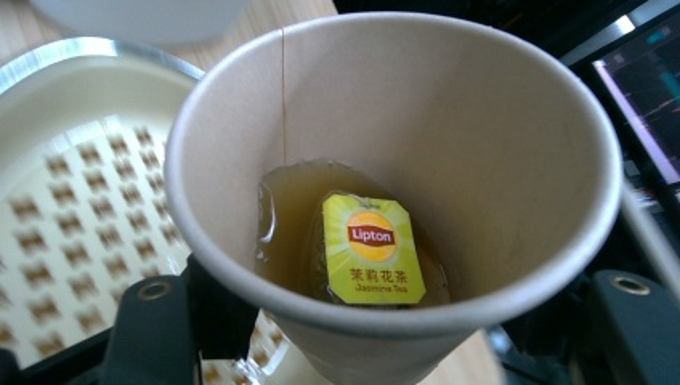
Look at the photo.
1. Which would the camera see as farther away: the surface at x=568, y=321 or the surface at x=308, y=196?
surface at x=308, y=196
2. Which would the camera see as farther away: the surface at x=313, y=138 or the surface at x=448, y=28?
surface at x=313, y=138
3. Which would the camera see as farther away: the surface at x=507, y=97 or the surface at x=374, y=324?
surface at x=507, y=97
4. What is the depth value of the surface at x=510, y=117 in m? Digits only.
0.081
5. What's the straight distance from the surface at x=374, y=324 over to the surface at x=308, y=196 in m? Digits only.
0.072
